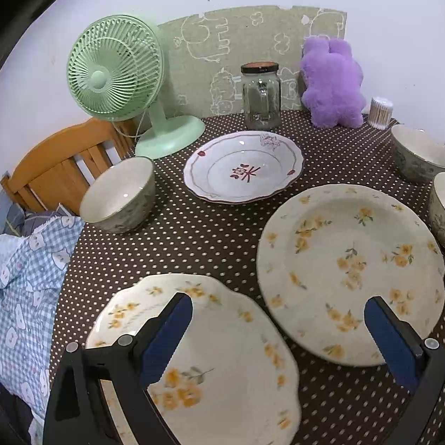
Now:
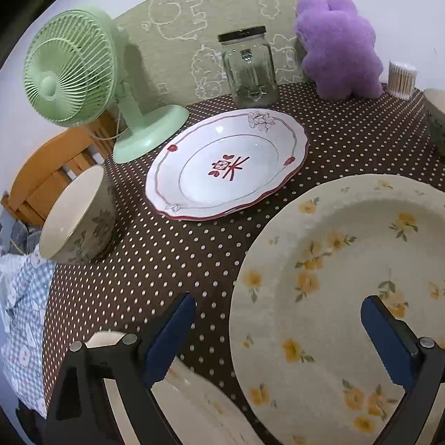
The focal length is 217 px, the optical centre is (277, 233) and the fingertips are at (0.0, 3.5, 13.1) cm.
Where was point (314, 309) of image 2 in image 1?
[306, 258]
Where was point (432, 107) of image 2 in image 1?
[394, 139]
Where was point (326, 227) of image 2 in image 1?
[314, 212]
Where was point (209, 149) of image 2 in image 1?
[229, 158]
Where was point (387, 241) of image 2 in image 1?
[352, 225]
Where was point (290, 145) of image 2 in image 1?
[291, 162]
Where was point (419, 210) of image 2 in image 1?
[375, 207]
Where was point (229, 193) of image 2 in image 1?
[248, 190]
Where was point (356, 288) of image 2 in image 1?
[332, 250]
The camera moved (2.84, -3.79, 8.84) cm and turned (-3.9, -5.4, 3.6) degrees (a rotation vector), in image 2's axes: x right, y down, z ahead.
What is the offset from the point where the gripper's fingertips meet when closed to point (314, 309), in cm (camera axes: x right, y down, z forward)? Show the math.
Same point in image 1: (306, 258)
Lens distortion: small
Without the rotation = (306, 258) rotated by (3.9, 5.4, -3.6) degrees = (328, 241)
Parallax in y = 241 - 309 = -68 px
Pixels from centre = 241 - 233 = 8 px
Depth = (focal length × move down - pixels from centre × move ahead) / parallax = (217 × (-3.79) - 8 × 8.84) / (-68) = (-822.43 - 70.72) / (-68) = -893.15 / (-68) = 13.1 cm
Right of the camera ≈ 2.4 cm
Down from the camera ≈ 4.9 cm
Offset = (right, down, depth) - fingertips = (2.4, 4.9, 13.1) - (0.0, 3.5, 13.1) = (2.4, 1.4, 0.0) cm
Is that point where the fingertips would close? maybe
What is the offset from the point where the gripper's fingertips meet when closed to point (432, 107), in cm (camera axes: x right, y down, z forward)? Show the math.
Same point in image 1: (394, 139)
Lens distortion: too large to triangulate
Estimated depth ≈ 15.7 cm
Right of the camera ≈ 16.7 cm
Down from the camera ≈ -13.4 cm
Offset = (right, down, depth) - fingertips = (16.7, -13.4, 15.7) - (0.0, 3.5, 13.1) = (16.7, -16.9, 2.6) cm
Is that point where the fingertips would close? no
